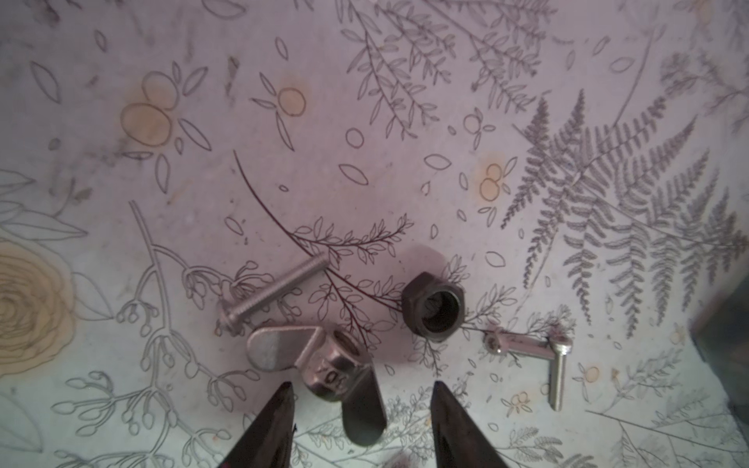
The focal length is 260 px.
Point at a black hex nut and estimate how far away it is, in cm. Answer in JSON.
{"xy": [433, 303], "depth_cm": 9.9}
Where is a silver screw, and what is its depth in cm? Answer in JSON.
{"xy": [232, 314], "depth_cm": 9.1}
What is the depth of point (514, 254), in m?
0.113
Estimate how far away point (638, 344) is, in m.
0.137
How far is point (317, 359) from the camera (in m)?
0.092
